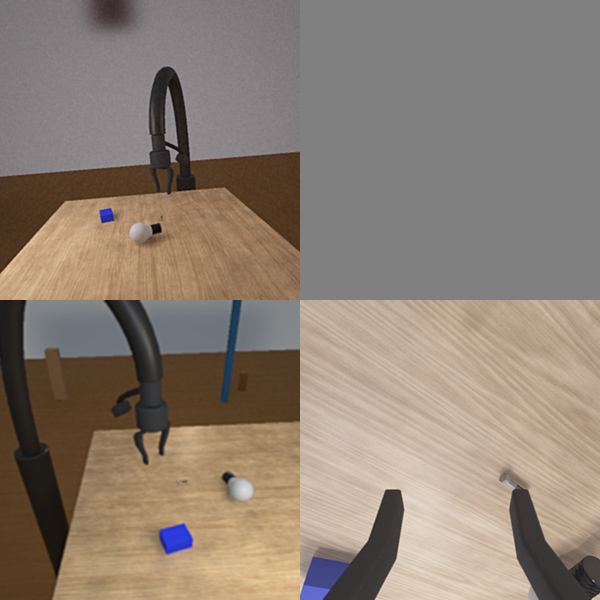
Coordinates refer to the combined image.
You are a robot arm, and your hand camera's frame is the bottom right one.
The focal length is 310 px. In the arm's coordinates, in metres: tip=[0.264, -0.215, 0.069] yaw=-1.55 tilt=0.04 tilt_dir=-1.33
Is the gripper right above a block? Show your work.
Block: pixel (320, 580)
Where the gripper would land: (452, 414)
Gap right in the picture ≈ -0.105 m
Gap up in the picture ≈ -0.138 m
Picture right, in the arm's axes = (cos(yaw), sin(yaw)) = (cos(-1.55), sin(-1.55)) = (0.021, -1.000)
Picture up, in the arm's axes = (-sin(yaw), cos(yaw)) = (1.000, 0.021)
Move = gap right × picture right + gap up × picture up = -0.105 × (0.021, -1.000) + (-0.138) × (1.000, 0.021) = (-0.140, 0.102) m
Target = tip + move = (0.264, -0.215) + (-0.140, 0.102) = (0.124, -0.113) m
Length of the move = √((-0.140)² + 0.102²) = 0.173 m
Lined up (within 0.02 m)? 0.173 ≥ 0.02, so no
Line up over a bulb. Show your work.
Bulb: pixel (587, 577)
Where the gripper would land: (452, 414)
Gap right in the picture ≈ 0.096 m
Gap up in the picture ≈ -0.127 m
Picture right, in the arm's axes = (cos(yaw), sin(yaw)) = (cos(-1.55), sin(-1.55)) = (0.021, -1.000)
Picture up, in the arm's axes = (-sin(yaw), cos(yaw)) = (1.000, 0.021)
Move = gap right × picture right + gap up × picture up = 0.096 × (0.021, -1.000) + (-0.127) × (1.000, 0.021) = (-0.125, -0.099) m
Target = tip + move = (0.264, -0.215) + (-0.125, -0.099) = (0.139, -0.314) m
Length of the move = √((-0.125)² + (-0.099)²) = 0.159 m
Lined up before moving (within 0.02 m)? 0.159 ≥ 0.02, so no
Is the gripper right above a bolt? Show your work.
Bolt: pixel (510, 482)
Where the gripper would land: (452, 414)
Gap right in the picture ≈ 0.036 m
Gap up in the picture ≈ -0.049 m
Picture right, in the arm's axes = (cos(yaw), sin(yaw)) = (cos(-1.55), sin(-1.55)) = (0.021, -1.000)
Picture up, in the arm's axes = (-sin(yaw), cos(yaw)) = (1.000, 0.021)
Move = gap right × picture right + gap up × picture up = 0.036 × (0.021, -1.000) + (-0.049) × (1.000, 0.021) = (-0.048, -0.037) m
Target = tip + move = (0.264, -0.215) + (-0.048, -0.037) = (0.216, -0.252) m
Length of the move = √((-0.048)² + (-0.037)²) = 0.061 m
Lined up (within 0.02 m)? 0.061 ≥ 0.02, so no
